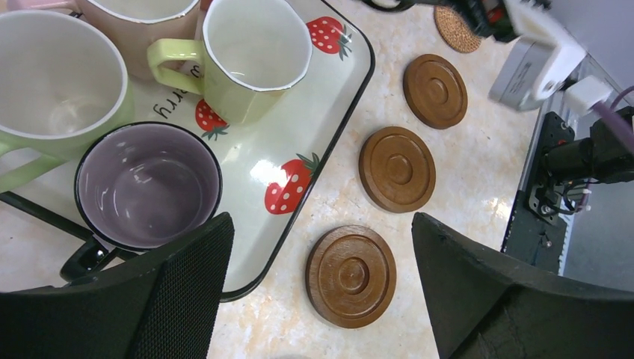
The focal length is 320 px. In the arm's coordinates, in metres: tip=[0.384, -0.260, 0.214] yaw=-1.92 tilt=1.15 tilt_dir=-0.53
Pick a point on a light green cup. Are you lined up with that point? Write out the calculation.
Light green cup: pixel (64, 85)
Where the gripper would land, going straight down: (252, 242)
Gap right in the image ≈ -0.165 m
Gap up in the image ≈ 0.119 m
Image right, in the arm's axes = (cos(yaw), sin(yaw)) = (cos(-1.92), sin(-1.92)) = (-0.342, -0.940)
Image up, in the arm's axes = (-sin(yaw), cos(yaw)) = (0.940, -0.342)
Move = gap right × image right + gap up × image up = -0.165 × (-0.342, -0.940) + 0.119 × (0.940, -0.342) = (0.168, 0.114) m
Goal = tip + move = (0.384, -0.260) + (0.168, 0.114) = (0.552, -0.146) m
Distance to move = √(0.168² + 0.114²) = 0.203 m
Lined up (within 0.02 m)? 0.203 ≥ 0.02, so no
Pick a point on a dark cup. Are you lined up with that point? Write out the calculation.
Dark cup: pixel (148, 179)
Where the gripper would land, going straight down: (252, 242)
Gap right in the image ≈ -0.098 m
Gap up in the image ≈ 0.053 m
Image right, in the arm's axes = (cos(yaw), sin(yaw)) = (cos(-1.92), sin(-1.92)) = (-0.342, -0.940)
Image up, in the arm's axes = (-sin(yaw), cos(yaw)) = (0.940, -0.342)
Move = gap right × image right + gap up × image up = -0.098 × (-0.342, -0.940) + 0.053 × (0.940, -0.342) = (0.083, 0.074) m
Goal = tip + move = (0.384, -0.260) + (0.083, 0.074) = (0.467, -0.186) m
Distance to move = √(0.083² + 0.074²) = 0.111 m
Lined up (within 0.02 m)? 0.111 ≥ 0.02, so no
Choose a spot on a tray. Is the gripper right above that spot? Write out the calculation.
Tray: pixel (267, 151)
Where the gripper would land, going straight down: (252, 242)
Gap right in the image ≈ 0.010 m
Gap up in the image ≈ 0.095 m
Image right, in the arm's axes = (cos(yaw), sin(yaw)) = (cos(-1.92), sin(-1.92)) = (-0.342, -0.940)
Image up, in the arm's axes = (-sin(yaw), cos(yaw)) = (0.940, -0.342)
Move = gap right × image right + gap up × image up = 0.010 × (-0.342, -0.940) + 0.095 × (0.940, -0.342) = (0.086, -0.042) m
Goal = tip + move = (0.384, -0.260) + (0.086, -0.042) = (0.470, -0.302) m
Distance to move = √(0.086² + (-0.042)²) = 0.096 m
Lined up (within 0.02 m)? 0.096 ≥ 0.02, so no
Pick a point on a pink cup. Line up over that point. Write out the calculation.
Pink cup: pixel (139, 22)
Where the gripper would land, going straight down: (252, 242)
Gap right in the image ≈ -0.101 m
Gap up in the image ≈ 0.130 m
Image right, in the arm's axes = (cos(yaw), sin(yaw)) = (cos(-1.92), sin(-1.92)) = (-0.342, -0.940)
Image up, in the arm's axes = (-sin(yaw), cos(yaw)) = (0.940, -0.342)
Move = gap right × image right + gap up × image up = -0.101 × (-0.342, -0.940) + 0.130 × (0.940, -0.342) = (0.157, 0.050) m
Goal = tip + move = (0.384, -0.260) + (0.157, 0.050) = (0.541, -0.210) m
Distance to move = √(0.157² + 0.050²) = 0.165 m
Lined up before moving (within 0.02 m)? 0.165 ≥ 0.02, so no
